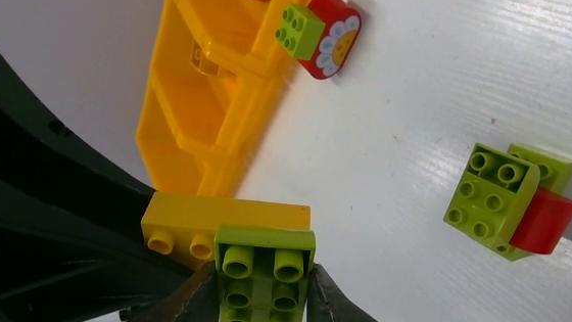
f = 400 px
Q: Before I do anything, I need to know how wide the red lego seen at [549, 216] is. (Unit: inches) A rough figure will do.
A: approximately 1 in
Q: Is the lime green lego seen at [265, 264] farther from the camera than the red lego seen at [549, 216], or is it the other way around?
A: the red lego
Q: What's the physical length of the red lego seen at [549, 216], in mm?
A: approximately 33 mm
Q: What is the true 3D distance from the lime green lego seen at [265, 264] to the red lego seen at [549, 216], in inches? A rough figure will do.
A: approximately 6 in
